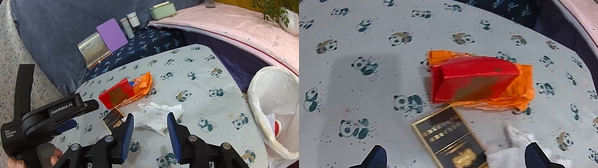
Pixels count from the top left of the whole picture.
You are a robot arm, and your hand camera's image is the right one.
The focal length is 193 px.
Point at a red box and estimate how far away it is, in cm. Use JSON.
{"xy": [473, 82], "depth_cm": 20.2}
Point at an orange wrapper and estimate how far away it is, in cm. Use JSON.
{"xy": [519, 89], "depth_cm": 24.3}
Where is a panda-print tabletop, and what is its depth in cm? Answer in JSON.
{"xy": [307, 63], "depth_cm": 21.4}
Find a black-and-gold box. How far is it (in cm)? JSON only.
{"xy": [452, 150], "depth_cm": 19.5}
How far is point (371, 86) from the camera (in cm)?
22.4
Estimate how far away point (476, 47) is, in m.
0.307
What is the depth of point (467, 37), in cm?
31.6
